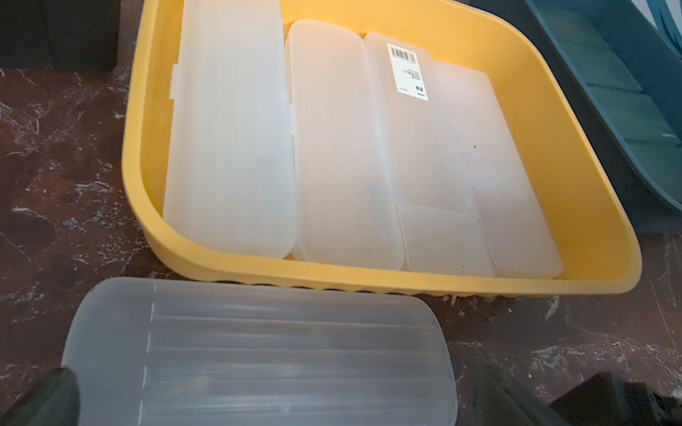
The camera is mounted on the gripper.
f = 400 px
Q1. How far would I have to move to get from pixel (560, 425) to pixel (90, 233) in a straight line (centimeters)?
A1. About 22.7 centimeters, straight-line.

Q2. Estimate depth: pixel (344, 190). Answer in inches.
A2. 11.1 inches from the camera.

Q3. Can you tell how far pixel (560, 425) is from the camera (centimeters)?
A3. Somewhere near 8.6 centimeters.

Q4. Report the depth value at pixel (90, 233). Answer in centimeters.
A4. I'd say 21.6 centimeters.

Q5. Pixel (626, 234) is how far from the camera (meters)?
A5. 0.329 meters, roughly.

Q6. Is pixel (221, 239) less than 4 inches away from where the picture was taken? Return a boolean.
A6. false

